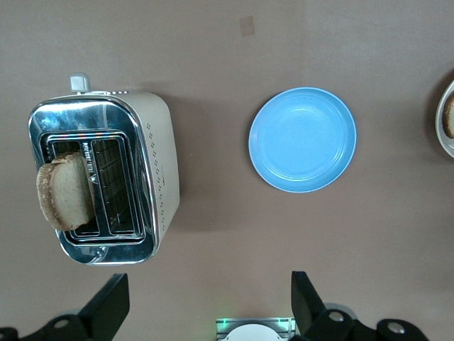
- In the camera image, with column numbers increasing leftward, does the toaster at (120, 131) have a larger or smaller column number than the gripper?
- Larger
- Suppose a camera move to centre the slice at (62, 184) is too large. Which side of centre will the slice at (62, 184) end up on, right or left?
- Right
